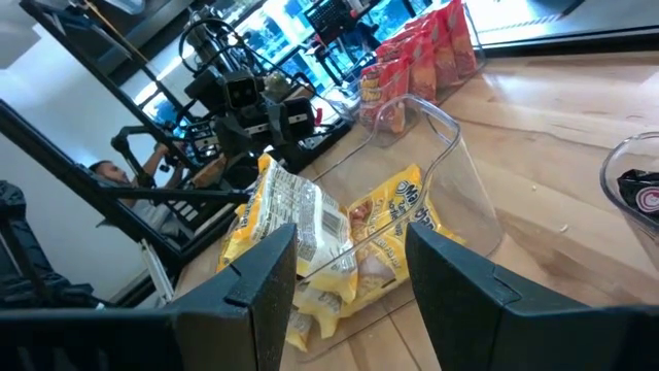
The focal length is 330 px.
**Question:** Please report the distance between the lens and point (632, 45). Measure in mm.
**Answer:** 350 mm from the camera.

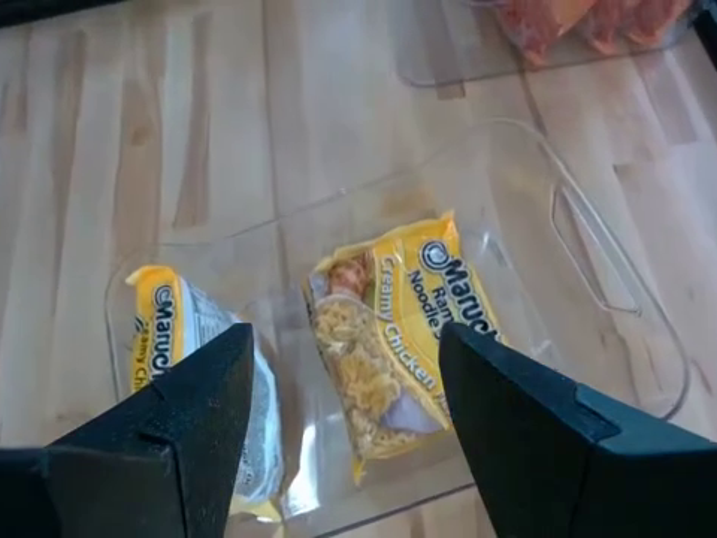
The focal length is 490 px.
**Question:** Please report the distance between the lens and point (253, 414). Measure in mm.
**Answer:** 267 mm from the camera.

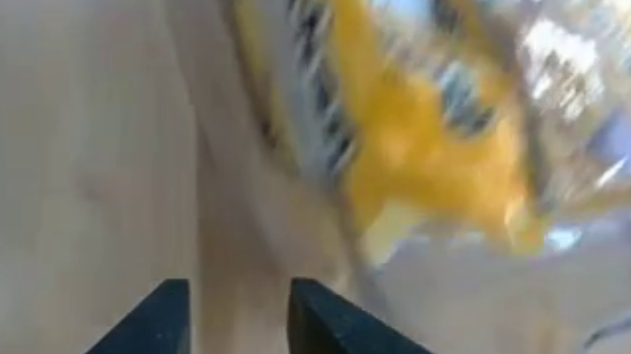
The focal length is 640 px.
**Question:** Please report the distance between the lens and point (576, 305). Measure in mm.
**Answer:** 251 mm from the camera.

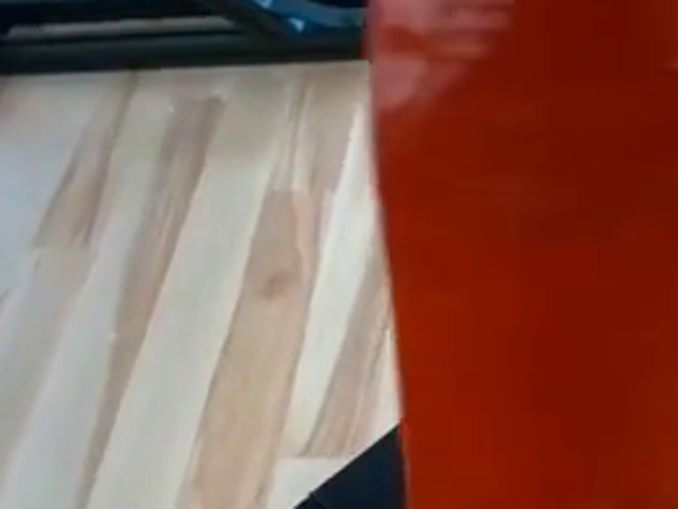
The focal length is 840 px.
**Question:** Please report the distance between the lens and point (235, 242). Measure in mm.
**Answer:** 501 mm from the camera.

